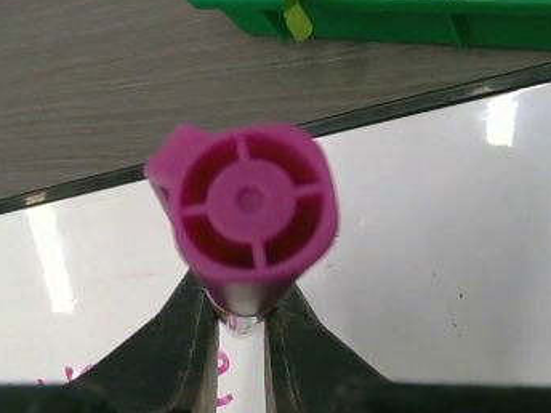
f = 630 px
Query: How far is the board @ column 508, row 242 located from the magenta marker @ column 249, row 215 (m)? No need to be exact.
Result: 0.15 meters
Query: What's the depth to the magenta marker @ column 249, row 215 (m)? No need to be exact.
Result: 0.06 meters
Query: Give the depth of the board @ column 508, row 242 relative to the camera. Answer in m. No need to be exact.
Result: 0.19 meters
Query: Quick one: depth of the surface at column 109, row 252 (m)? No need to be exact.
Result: 0.23 meters
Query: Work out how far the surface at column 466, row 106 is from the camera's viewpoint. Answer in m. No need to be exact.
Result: 0.19 meters
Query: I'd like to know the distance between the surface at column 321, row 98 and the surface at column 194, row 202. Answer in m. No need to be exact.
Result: 0.35 meters
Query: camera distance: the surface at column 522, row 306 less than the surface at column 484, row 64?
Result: yep
